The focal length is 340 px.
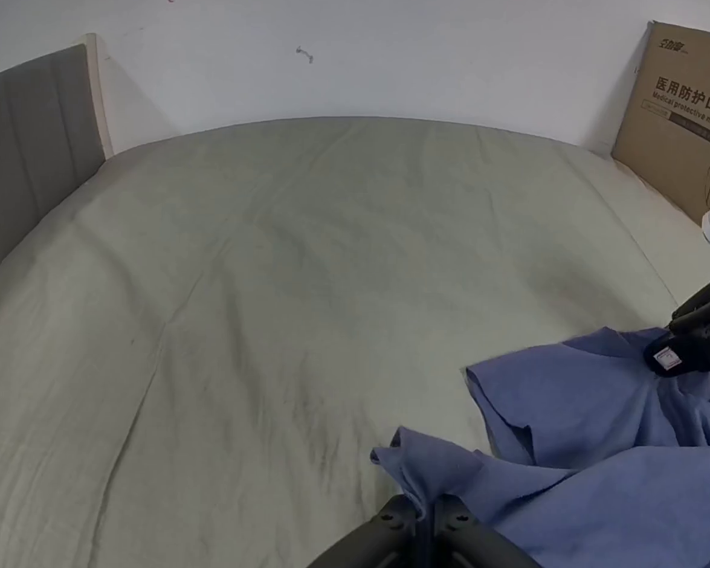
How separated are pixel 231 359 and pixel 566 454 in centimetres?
22.5

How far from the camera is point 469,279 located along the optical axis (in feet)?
0.936

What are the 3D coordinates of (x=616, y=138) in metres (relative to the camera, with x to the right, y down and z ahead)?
(0.775, -0.512, 0.817)

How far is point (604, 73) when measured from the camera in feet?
2.304

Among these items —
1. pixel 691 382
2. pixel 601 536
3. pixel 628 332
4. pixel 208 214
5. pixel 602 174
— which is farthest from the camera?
pixel 602 174

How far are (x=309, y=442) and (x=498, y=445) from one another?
0.354ft

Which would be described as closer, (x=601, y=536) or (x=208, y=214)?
(x=601, y=536)

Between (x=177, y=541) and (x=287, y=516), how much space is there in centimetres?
6.4

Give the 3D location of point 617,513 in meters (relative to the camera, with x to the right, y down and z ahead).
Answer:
(0.131, 0.114, 0.110)

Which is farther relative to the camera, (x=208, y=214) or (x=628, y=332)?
(x=208, y=214)

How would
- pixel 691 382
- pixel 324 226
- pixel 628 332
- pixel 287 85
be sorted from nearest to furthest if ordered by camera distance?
1. pixel 691 382
2. pixel 628 332
3. pixel 324 226
4. pixel 287 85

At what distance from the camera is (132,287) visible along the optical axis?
0.296 m

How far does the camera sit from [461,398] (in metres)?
0.193

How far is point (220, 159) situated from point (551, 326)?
0.584 meters

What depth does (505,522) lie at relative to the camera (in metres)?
0.121

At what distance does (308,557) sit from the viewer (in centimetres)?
12.6

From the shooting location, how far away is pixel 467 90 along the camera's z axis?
79.6cm

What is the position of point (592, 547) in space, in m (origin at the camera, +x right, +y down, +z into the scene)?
(0.113, 0.128, 0.104)

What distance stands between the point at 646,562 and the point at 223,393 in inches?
10.60

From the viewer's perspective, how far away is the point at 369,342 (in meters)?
0.231

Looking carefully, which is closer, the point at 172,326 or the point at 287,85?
the point at 172,326

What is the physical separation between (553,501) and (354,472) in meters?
0.104

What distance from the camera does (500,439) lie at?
0.169 meters
